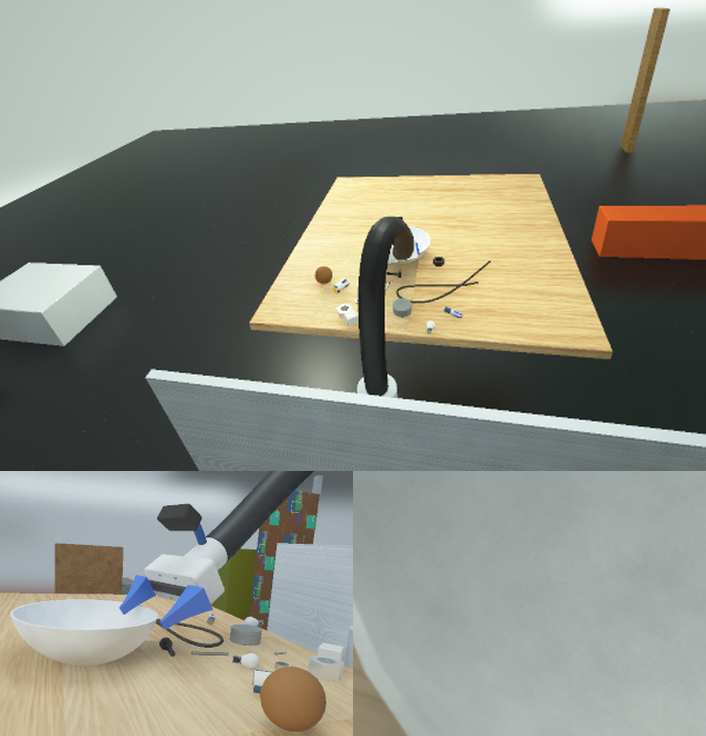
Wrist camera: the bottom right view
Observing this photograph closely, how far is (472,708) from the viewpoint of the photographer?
161mm

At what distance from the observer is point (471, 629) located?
18.2 cm

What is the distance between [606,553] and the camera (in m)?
0.213

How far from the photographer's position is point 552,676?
190mm

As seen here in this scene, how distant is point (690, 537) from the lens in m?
0.215

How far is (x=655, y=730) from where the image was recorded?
0.185 metres

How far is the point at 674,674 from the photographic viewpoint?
194mm

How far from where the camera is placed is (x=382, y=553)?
166mm
